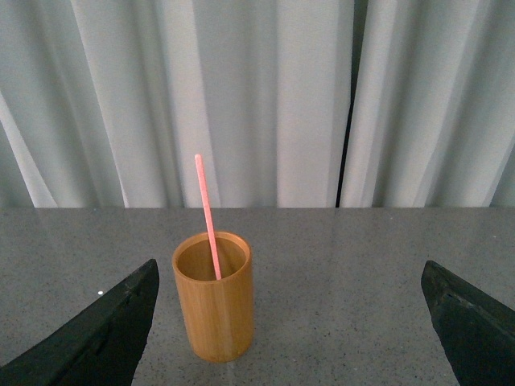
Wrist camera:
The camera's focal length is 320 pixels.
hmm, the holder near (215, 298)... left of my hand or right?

left

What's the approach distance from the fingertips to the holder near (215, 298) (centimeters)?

14.1

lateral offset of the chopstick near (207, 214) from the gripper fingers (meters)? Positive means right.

-0.065

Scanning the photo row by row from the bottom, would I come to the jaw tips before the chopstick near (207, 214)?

yes

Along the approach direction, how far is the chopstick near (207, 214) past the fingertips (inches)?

8.8

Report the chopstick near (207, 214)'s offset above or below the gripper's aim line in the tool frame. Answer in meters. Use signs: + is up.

-0.125

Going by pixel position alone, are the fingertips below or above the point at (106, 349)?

above

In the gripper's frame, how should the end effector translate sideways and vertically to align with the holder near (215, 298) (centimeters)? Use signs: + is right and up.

(-5.0, -16.9)

